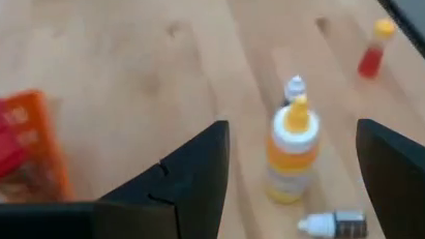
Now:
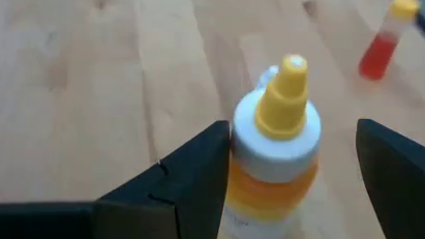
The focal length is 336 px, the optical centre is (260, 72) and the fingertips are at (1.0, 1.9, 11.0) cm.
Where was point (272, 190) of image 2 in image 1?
[295, 158]
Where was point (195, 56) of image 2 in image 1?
[242, 67]
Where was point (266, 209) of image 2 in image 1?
[294, 168]
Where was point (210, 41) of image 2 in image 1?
[251, 55]
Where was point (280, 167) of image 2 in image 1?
[298, 146]
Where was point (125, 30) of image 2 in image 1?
[190, 50]
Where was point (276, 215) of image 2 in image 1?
[300, 172]
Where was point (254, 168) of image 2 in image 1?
[284, 146]
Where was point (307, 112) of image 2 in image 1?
[310, 117]
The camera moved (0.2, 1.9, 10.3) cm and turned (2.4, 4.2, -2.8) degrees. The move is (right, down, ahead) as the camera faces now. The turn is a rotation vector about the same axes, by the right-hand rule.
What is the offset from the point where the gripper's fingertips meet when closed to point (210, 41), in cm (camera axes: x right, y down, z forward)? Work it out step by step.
Same point in image 1: (251, 55)
Lens distortion: small
Corrected for the turn = (251, 55) rotated by (-2.4, -4.2, 2.8) degrees = (227, 68)
Disparity in y = 68 - 41 = 27 px
Pixels from centre = 68 - 72 = -4 px
Depth = (focal length * move down - pixels from centre * move ahead) / disparity = (336 * 1.9 - (-4) * 10.3) / 27 = (638.4 - (-41.2)) / 27 = 679.6 / 27 = 25.2 cm
Right of the camera = (x - centre x) * depth / focal length = (210 - 260) * 25.2 / 336 = -3.8 cm
Down from the camera = (y - centre y) * depth / focal length = (41 - 72) * 25.2 / 336 = -2.3 cm
Offset = (right, down, depth) - fingertips = (-3.8, -2.3, 25.2) - (1.0, 1.9, 11.0) = (-4.8, -4.2, 14.2) cm
If I closed now, would that point be between the fingertips? no
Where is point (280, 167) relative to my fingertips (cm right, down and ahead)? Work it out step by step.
Same point in image 1: (298, 146)
Lens distortion: too large to triangulate
Estimated depth: about 9.7 cm
Right of the camera = (x - centre x) * depth / focal length = (280 - 260) * 9.7 / 336 = 0.6 cm
Down from the camera = (y - centre y) * depth / focal length = (167 - 72) * 9.7 / 336 = 2.7 cm
Offset = (right, down, depth) - fingertips = (0.6, 2.7, 9.7) - (1.0, 1.9, 11.0) = (-0.4, 0.8, -1.3) cm
If I closed now, would that point be between the fingertips? yes
